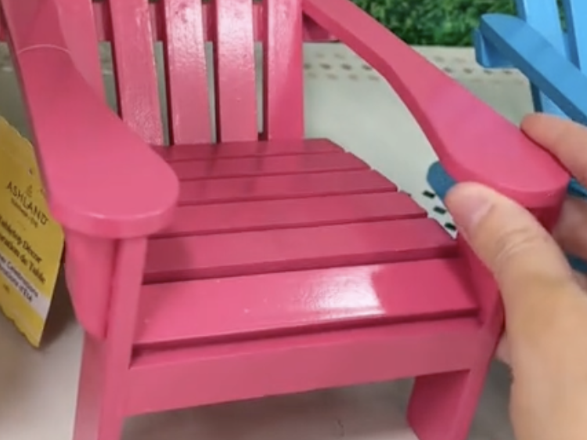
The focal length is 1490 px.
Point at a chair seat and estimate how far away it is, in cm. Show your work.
Location: (290, 249)
Opposite edges: (149, 245), (456, 249)
Apparent span = sqrt((456 - 149)^2 + (249 - 245)^2) = 307 px
True span: about 8.4 cm
Depth = focal length * true span / apparent span = 1490 * 8.4 / 307 = 40.8 cm
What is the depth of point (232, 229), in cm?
41.3
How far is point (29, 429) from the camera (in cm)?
41.6
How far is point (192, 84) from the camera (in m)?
0.493
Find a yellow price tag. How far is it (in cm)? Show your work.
Location: (16, 236)
Opposite edges: (1, 117), (31, 344)
Apparent span = sqrt((31 - 1)^2 + (344 - 117)^2) = 229 px
True span: about 6.8 cm
Depth = focal length * true span / apparent span = 1490 * 6.8 / 229 = 44.2 cm
